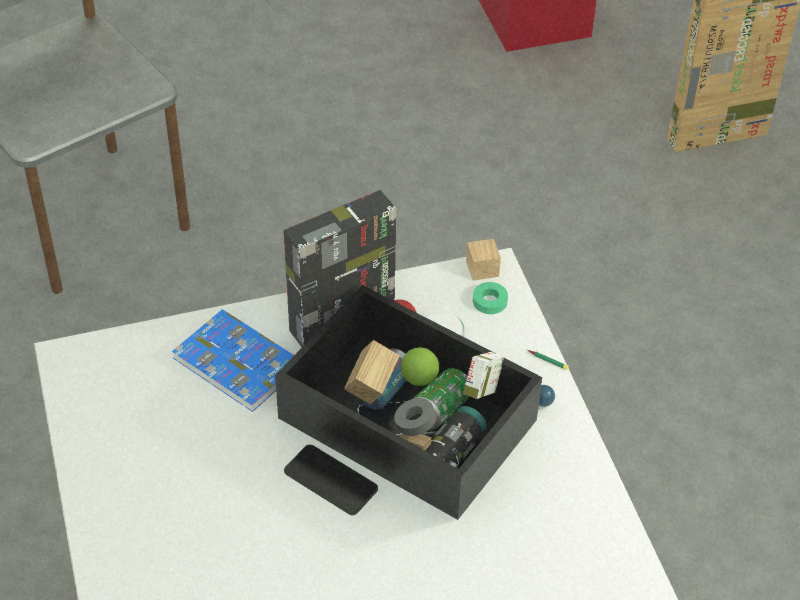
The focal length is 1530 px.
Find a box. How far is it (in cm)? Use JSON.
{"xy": [483, 375], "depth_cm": 258.8}
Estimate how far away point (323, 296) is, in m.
2.751
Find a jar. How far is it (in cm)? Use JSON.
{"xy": [458, 435], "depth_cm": 261.4}
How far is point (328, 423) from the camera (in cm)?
262.5
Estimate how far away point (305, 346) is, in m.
2.674
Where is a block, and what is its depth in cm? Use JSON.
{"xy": [371, 372], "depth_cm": 262.0}
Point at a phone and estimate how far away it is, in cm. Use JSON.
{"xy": [331, 479], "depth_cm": 261.9}
